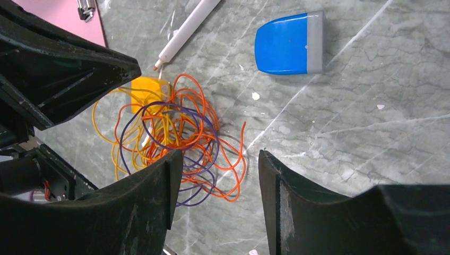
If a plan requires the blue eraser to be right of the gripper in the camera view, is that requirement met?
yes
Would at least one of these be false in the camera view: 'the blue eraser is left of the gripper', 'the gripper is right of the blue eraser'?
yes
